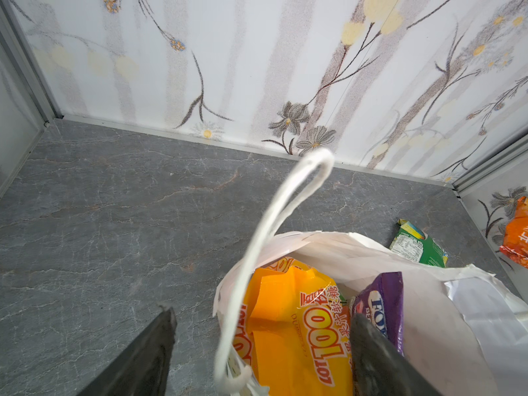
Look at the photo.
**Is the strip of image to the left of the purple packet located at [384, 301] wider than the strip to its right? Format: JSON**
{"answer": "yes"}

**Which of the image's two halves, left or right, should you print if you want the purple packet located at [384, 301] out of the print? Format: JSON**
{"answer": "left"}

